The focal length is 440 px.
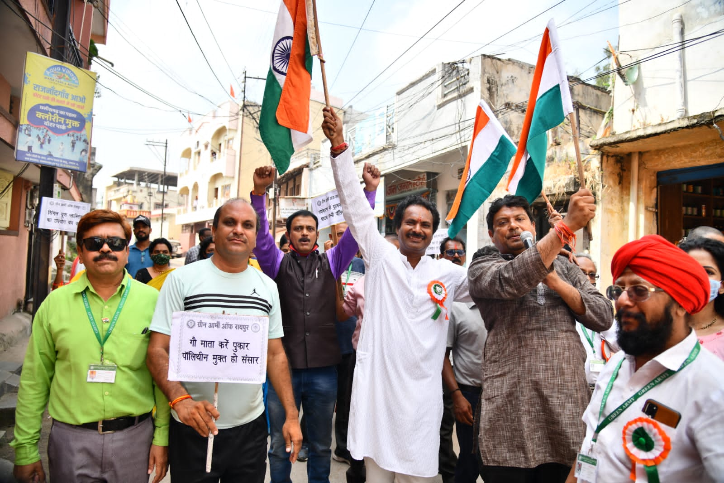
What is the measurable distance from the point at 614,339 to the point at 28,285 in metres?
13.3

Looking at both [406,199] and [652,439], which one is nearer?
[652,439]

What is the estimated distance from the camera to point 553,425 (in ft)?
6.96

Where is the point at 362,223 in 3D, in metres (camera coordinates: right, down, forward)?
(0.00, -0.11, 2.65)

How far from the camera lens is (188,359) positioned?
2002 millimetres

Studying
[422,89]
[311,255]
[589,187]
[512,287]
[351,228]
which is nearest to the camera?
[512,287]

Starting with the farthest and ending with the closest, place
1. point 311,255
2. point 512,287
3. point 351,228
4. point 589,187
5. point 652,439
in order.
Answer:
point 589,187, point 311,255, point 351,228, point 512,287, point 652,439

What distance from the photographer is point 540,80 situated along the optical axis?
2.91 metres

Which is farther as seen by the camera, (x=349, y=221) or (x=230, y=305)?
(x=349, y=221)

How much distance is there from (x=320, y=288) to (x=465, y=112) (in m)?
10.2

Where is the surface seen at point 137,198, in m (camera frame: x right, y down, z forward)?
(-26.67, -5.14, 52.81)

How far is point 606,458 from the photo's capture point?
154cm

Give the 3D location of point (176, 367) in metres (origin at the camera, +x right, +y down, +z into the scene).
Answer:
(-0.83, 0.56, 1.98)

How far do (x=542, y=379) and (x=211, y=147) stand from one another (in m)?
39.2

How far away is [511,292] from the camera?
83.7 inches

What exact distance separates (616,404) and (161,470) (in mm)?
2054

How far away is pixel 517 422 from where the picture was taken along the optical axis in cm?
216

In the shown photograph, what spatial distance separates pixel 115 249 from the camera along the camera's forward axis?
90.3 inches

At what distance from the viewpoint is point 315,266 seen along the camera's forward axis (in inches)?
134

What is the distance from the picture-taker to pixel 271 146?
10.5 feet

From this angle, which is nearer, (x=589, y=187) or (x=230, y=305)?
(x=230, y=305)

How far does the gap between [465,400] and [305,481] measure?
1861mm

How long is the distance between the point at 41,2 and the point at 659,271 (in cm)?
863
